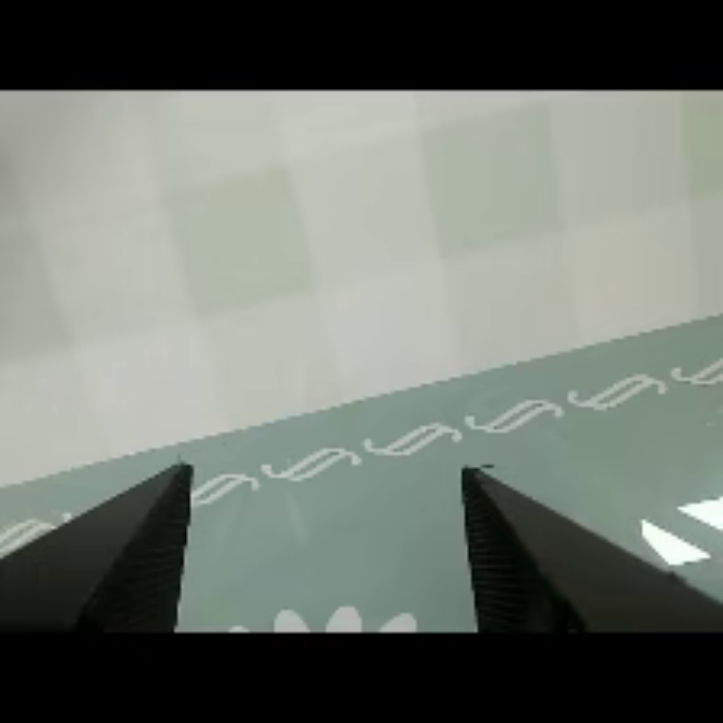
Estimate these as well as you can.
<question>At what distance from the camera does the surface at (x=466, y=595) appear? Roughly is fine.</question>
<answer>Roughly 0.28 metres.</answer>
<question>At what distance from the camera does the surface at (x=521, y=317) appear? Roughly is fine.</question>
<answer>Roughly 0.25 metres.</answer>
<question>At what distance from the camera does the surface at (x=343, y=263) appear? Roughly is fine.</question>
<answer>Roughly 0.24 metres.</answer>
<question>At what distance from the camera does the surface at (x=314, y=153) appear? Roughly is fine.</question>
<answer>Roughly 0.23 metres.</answer>
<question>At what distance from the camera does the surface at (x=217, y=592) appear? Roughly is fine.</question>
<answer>Roughly 0.28 metres.</answer>
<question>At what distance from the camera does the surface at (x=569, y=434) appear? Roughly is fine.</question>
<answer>Roughly 0.27 metres.</answer>
